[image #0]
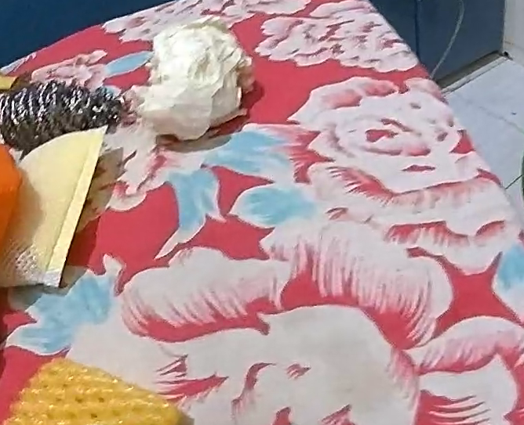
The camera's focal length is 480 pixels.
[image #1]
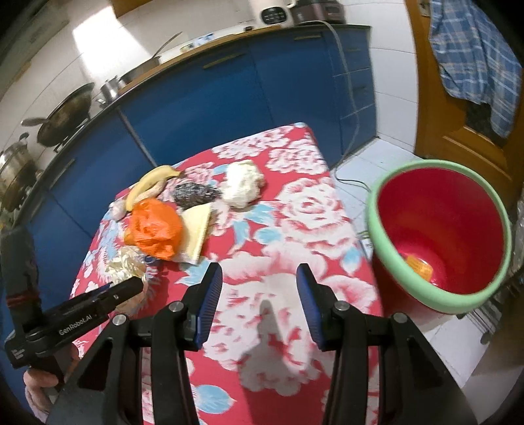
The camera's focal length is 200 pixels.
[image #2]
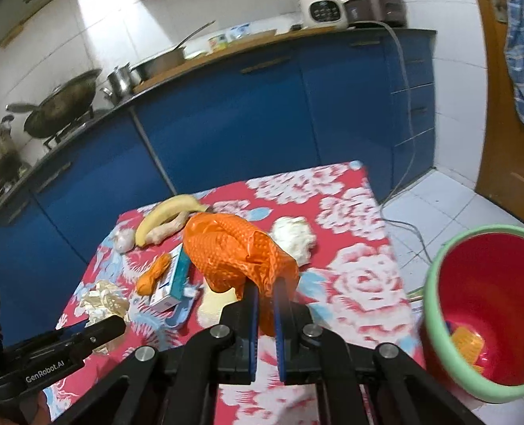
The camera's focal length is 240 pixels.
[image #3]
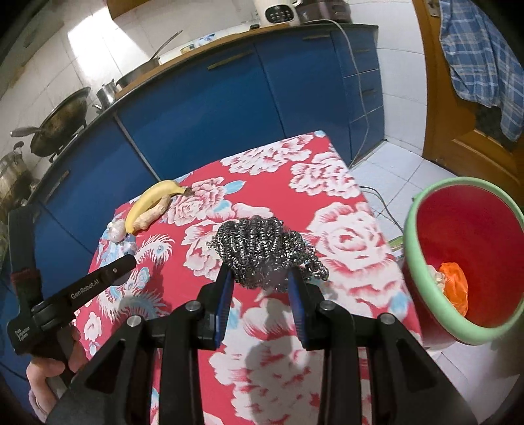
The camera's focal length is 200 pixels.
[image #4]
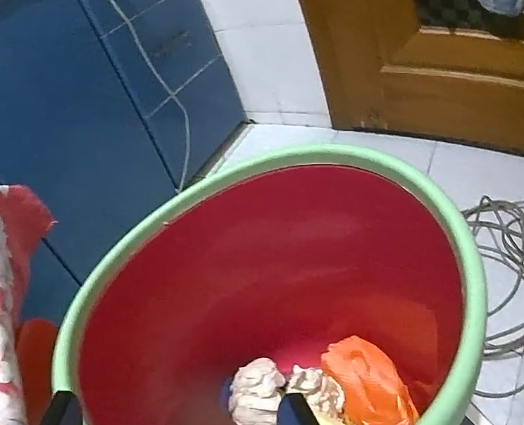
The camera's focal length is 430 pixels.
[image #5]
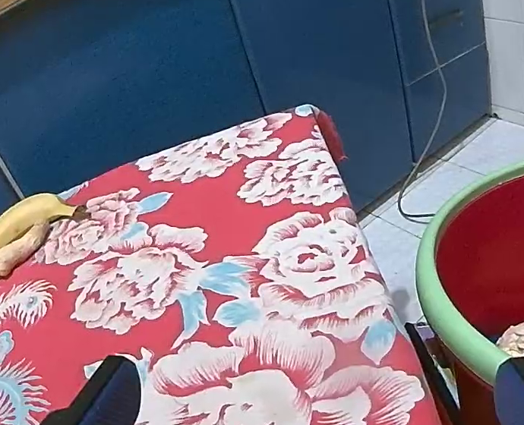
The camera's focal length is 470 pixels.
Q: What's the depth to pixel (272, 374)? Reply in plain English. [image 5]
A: The depth is 25.6 cm.
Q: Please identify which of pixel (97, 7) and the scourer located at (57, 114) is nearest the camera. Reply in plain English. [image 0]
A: The scourer located at (57, 114) is nearer.
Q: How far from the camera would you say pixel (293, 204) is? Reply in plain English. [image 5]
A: It's about 38.0 cm away.
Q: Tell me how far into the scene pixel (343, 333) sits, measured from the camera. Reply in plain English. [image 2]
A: Around 20.0 cm.
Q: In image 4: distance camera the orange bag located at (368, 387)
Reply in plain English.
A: About 36.3 cm.
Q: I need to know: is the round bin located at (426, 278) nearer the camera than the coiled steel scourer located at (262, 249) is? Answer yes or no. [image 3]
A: No
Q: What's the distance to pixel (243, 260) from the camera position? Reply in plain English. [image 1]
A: Around 21.8 cm.
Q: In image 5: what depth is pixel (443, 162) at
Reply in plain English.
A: I'd estimate 125.1 cm.
